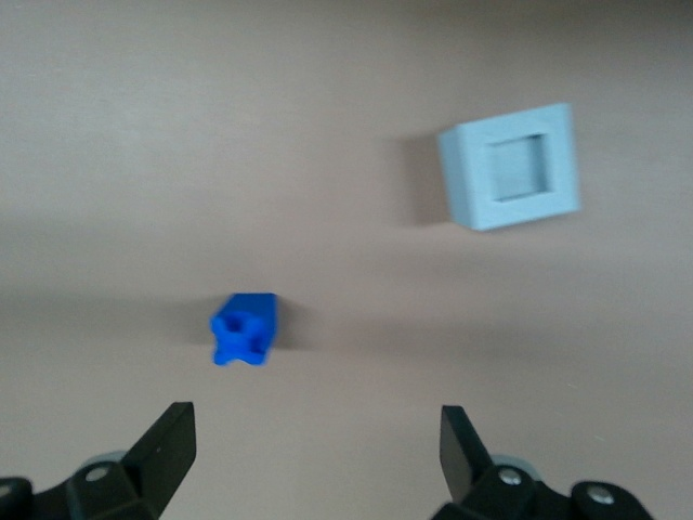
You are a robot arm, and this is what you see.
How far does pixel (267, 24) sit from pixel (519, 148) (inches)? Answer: It comes to 10.3 inches.
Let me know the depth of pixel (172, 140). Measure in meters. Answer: Approximately 0.411 meters.
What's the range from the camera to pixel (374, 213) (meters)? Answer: It's roughly 0.431 meters from the lens.
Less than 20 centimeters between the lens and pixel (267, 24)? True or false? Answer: false
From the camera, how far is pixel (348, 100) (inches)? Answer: The depth is 16.2 inches.
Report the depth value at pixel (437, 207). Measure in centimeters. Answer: About 43.2 centimeters from the camera.
